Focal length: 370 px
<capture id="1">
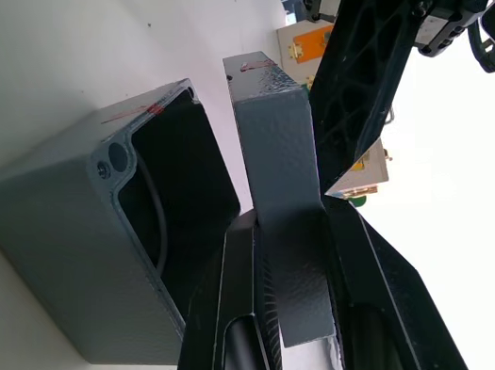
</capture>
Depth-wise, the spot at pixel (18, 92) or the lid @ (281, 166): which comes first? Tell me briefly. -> The lid @ (281, 166) is closer to the camera.
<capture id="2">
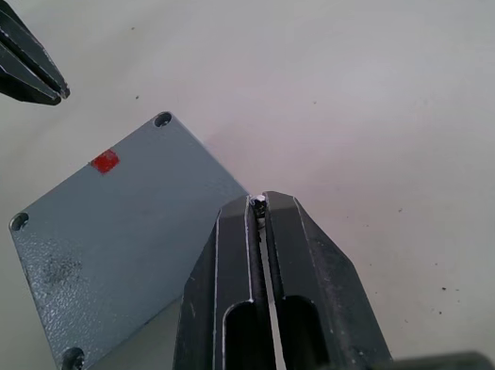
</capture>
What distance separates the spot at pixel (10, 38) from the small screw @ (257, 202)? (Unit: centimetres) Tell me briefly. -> Roughly 11cm.
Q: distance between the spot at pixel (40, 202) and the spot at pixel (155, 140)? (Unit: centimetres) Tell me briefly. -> Close to 5cm.
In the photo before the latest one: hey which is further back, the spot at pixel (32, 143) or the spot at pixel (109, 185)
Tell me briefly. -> The more distant is the spot at pixel (32, 143).
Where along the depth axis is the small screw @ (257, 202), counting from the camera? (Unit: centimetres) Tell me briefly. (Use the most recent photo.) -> It's roughly 11cm from the lens.
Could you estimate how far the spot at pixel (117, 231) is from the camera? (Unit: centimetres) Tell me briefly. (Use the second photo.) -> Estimated at 12cm.
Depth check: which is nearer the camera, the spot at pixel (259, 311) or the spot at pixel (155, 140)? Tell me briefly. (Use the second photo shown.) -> The spot at pixel (259, 311) is closest.
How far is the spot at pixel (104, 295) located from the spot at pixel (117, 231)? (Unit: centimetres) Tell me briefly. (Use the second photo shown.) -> My estimate is 2cm.
